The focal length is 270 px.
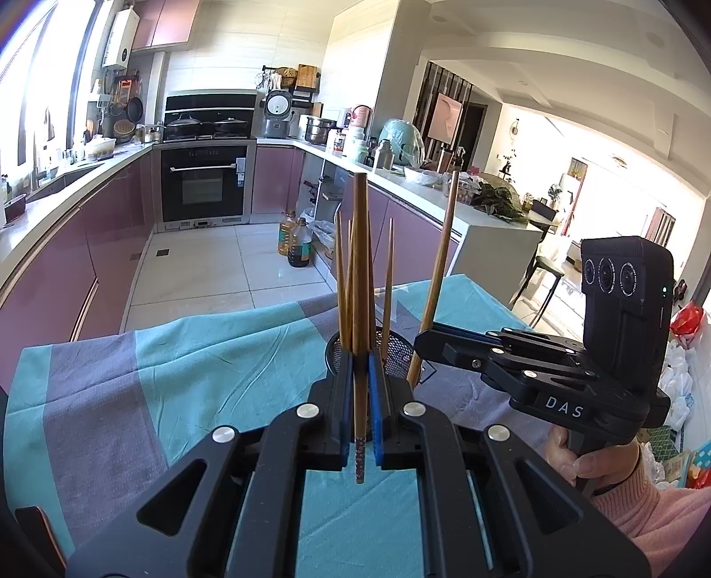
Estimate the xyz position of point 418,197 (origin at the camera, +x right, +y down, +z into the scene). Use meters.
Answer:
(0.212, -0.318, 0.914)

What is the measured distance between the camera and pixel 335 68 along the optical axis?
193.0cm

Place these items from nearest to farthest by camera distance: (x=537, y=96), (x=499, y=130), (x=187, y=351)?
(x=187, y=351) < (x=537, y=96) < (x=499, y=130)

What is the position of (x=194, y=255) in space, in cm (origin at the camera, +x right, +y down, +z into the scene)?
(-119.8, -23.9, 174.8)

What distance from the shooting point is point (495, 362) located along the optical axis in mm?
128

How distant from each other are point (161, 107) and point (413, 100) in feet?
9.312

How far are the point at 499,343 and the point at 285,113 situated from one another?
2715 mm

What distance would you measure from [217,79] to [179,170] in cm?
102.8

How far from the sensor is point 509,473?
4.8 centimetres

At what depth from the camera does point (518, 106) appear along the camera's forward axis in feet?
10.120

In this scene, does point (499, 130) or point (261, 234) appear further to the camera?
point (499, 130)

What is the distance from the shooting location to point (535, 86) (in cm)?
222.5

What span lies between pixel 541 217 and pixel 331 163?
188.3 cm

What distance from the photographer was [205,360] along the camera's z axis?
28.1 centimetres

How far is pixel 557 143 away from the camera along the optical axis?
3567 millimetres

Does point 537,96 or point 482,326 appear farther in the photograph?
point 537,96

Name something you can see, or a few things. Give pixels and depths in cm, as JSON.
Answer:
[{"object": "black oven", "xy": [202, 185], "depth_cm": 191.1}, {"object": "tablecloth", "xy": [187, 356], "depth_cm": 27.7}]

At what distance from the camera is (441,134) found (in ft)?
10.707
